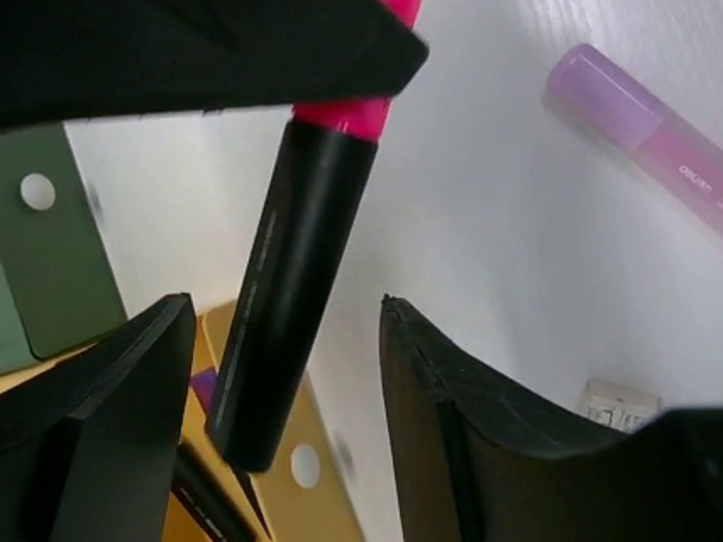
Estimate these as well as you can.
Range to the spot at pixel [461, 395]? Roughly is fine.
approx. 4 inches

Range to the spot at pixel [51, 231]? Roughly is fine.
approx. 15 inches

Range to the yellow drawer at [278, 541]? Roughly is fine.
approx. 12 inches

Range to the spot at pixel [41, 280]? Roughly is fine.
approx. 15 inches

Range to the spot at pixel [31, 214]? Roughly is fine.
approx. 15 inches

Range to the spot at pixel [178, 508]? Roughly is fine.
approx. 16 inches

